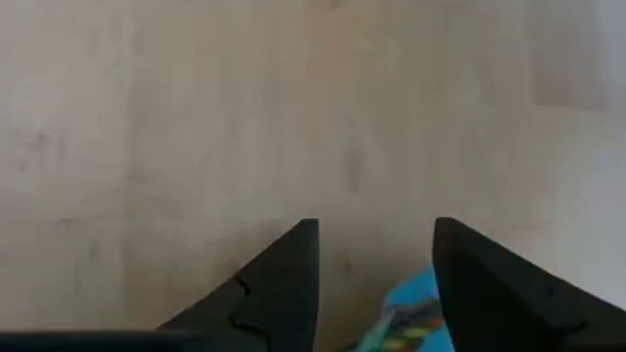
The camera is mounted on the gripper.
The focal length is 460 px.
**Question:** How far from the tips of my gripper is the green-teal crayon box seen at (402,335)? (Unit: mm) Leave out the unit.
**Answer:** 26

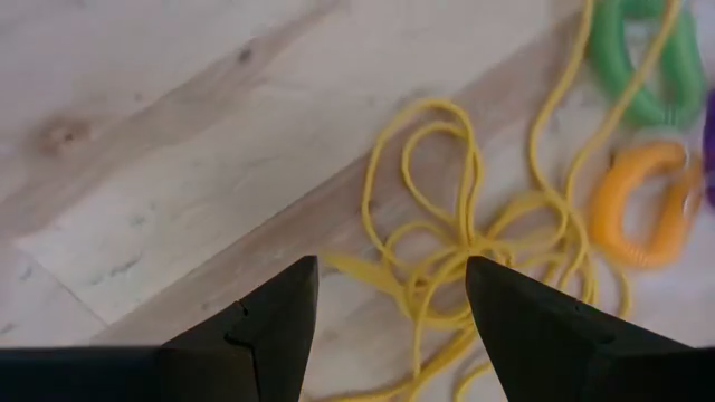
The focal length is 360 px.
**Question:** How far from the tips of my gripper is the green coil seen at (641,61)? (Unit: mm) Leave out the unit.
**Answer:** 129

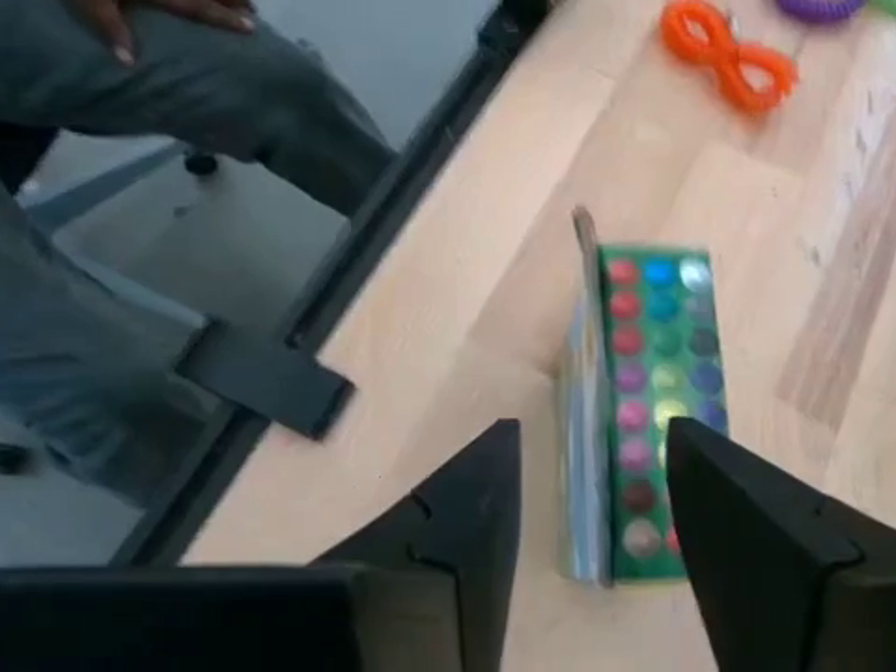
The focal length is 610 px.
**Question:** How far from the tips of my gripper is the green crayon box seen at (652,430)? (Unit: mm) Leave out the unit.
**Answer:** 21

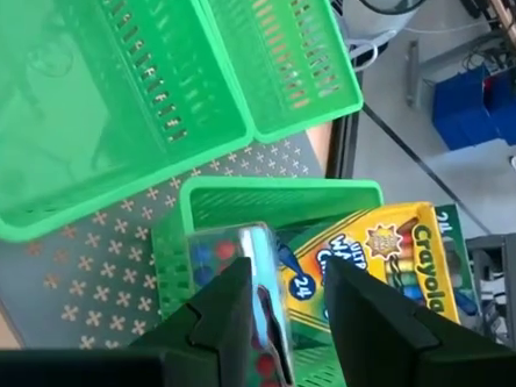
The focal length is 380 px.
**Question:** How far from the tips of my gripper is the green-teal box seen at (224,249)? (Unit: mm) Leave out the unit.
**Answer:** 35

